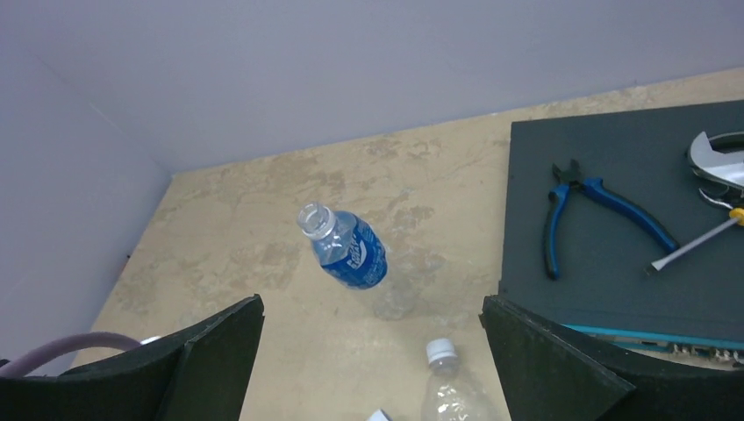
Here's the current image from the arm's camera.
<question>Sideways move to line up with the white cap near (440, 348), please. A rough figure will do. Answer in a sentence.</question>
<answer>The sideways correction needed to align the end effector with the white cap near (440, 348) is 7 cm to the right.</answer>
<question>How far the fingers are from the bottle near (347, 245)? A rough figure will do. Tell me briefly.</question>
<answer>The bottle near (347, 245) lies roughly 21 cm from the fingertips.</answer>
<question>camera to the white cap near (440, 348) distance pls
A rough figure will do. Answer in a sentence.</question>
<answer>The white cap near (440, 348) is at a depth of 40 cm.</answer>
